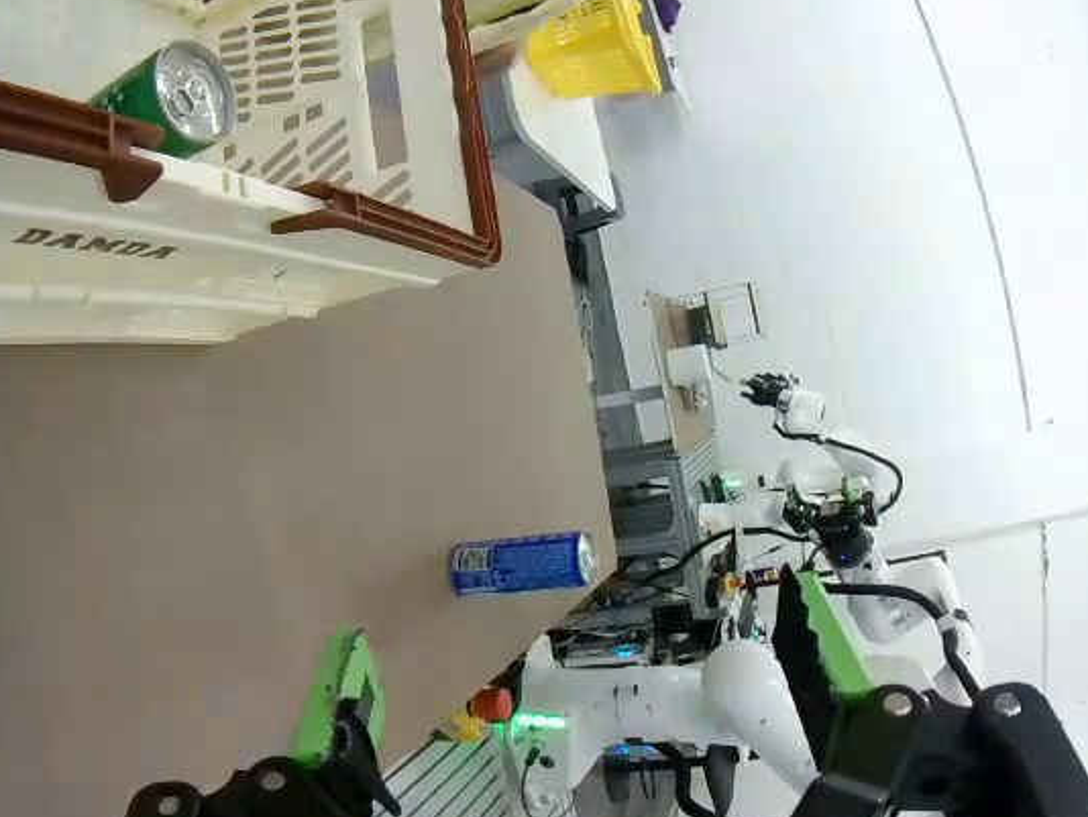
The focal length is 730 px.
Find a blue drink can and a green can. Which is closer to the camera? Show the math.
Blue drink can: pixel (522, 565), depth ~ 65.7 cm
Green can: pixel (176, 96), depth ~ 25.1 cm
Compare the depths: 25.1 < 65.7
Answer: green can
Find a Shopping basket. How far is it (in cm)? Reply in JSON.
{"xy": [269, 241], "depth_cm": 25.6}
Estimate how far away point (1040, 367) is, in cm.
355.2
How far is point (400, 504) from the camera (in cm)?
62.2
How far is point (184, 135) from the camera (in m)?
0.254
